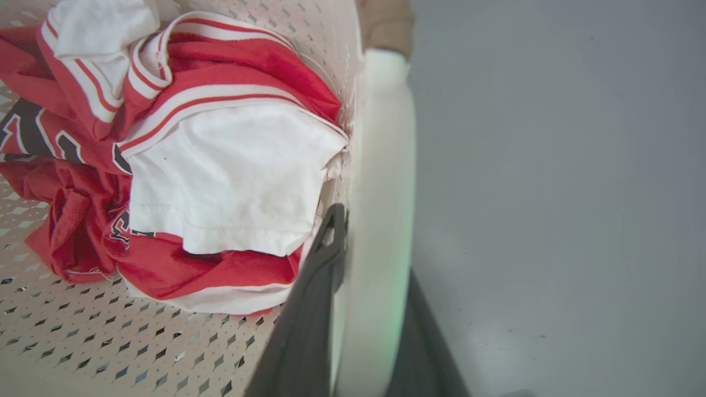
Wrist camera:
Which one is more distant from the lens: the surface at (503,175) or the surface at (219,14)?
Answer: the surface at (503,175)
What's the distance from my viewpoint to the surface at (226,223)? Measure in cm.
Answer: around 17.1 cm
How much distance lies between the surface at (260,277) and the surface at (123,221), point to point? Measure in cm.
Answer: around 10.6 cm
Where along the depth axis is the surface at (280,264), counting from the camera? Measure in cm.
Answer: around 18.9 cm
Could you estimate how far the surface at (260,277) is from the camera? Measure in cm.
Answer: around 18.2 cm
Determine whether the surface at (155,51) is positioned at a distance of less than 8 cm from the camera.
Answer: nope
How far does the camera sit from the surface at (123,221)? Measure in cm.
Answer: around 18.7 cm
